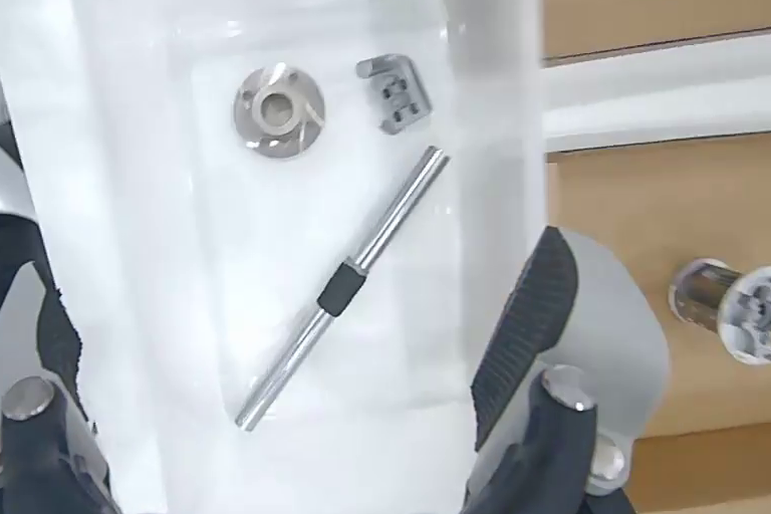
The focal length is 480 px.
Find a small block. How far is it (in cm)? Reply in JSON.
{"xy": [396, 94], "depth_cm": 29.9}
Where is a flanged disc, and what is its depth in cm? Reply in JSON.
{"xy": [279, 110], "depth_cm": 30.4}
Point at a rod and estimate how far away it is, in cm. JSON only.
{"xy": [384, 232], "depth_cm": 31.4}
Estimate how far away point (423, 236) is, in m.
0.318
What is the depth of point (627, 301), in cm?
8.4
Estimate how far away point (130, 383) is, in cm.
33.5
